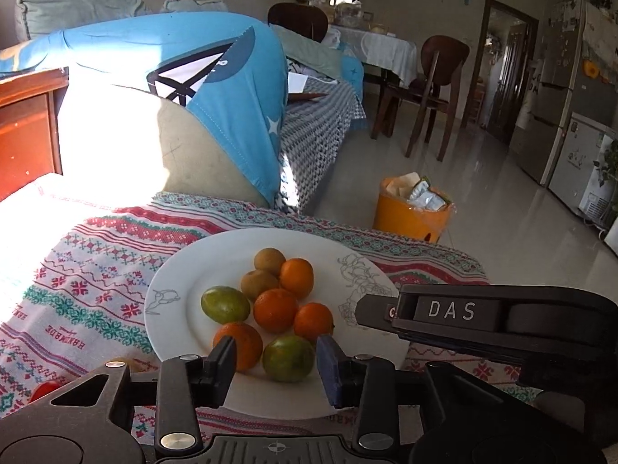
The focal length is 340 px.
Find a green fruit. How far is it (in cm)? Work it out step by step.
Pixel: (288, 358)
Edges: (288, 335), (288, 382)
Size in pixels = 382 - 335 = 47 px
True size ≈ 3.0 cm
Depth = focal length * true size / size in pixels = 340 * 3.0 / 47 = 21.7 cm
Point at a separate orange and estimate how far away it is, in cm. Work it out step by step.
Pixel: (276, 307)
Edges: (266, 330), (282, 288)
Size in pixels = sqrt((282 - 266)^2 + (330 - 288)^2) = 45 px
True size ≈ 3.2 cm
Depth = focal length * true size / size in pixels = 340 * 3.2 / 45 = 24.2 cm
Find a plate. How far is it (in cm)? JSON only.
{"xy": [218, 260], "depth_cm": 30.0}
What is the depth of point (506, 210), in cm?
160.8
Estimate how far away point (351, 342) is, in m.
0.242
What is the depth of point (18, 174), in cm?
34.1
